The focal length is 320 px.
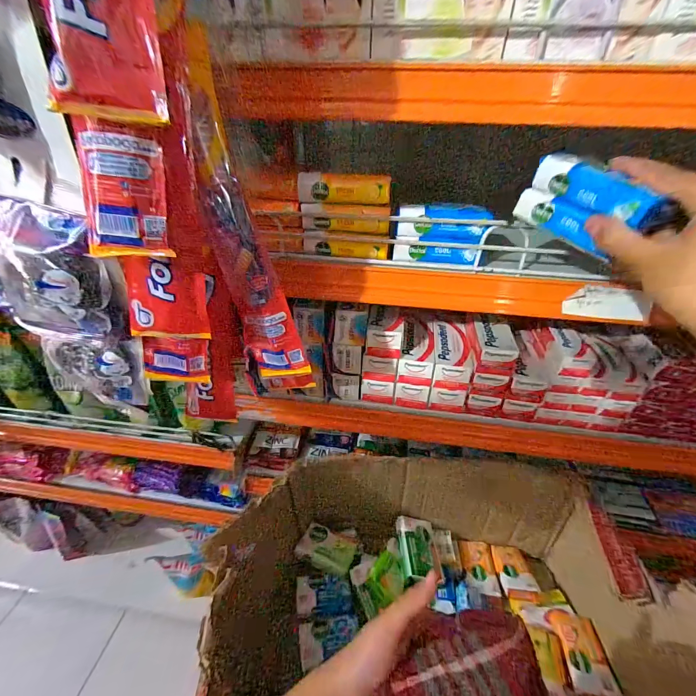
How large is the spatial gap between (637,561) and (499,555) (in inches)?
7.60

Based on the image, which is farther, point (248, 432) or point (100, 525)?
point (100, 525)

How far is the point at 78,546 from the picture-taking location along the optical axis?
0.85 meters

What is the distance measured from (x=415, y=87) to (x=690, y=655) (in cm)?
55.0

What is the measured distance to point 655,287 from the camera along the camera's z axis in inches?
8.58

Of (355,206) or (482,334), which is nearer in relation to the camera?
(355,206)

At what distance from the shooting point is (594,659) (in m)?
0.38

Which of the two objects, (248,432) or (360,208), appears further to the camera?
(248,432)

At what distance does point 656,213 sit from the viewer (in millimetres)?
210

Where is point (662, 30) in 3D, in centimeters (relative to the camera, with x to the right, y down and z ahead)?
(20.2, -20.5, 20.8)

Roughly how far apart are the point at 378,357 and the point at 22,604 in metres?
1.24

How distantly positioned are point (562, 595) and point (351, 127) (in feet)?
2.15

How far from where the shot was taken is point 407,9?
0.22 metres

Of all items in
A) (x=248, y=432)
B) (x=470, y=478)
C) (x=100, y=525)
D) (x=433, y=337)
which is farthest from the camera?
(x=100, y=525)

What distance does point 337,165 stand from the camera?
28.6 cm

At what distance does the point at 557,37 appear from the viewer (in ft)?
0.71

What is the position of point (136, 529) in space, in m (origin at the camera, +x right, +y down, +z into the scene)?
(-0.611, 0.526, 0.937)

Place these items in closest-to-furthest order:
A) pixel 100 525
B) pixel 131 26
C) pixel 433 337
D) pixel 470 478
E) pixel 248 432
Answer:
pixel 131 26 → pixel 433 337 → pixel 470 478 → pixel 248 432 → pixel 100 525

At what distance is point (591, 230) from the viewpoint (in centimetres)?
23.9

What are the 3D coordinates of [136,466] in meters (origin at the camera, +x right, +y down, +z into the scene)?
(-0.424, 0.238, 0.650)

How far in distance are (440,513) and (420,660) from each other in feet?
1.02

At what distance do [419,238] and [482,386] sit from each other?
201 millimetres

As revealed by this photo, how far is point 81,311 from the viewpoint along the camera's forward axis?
20.8 centimetres
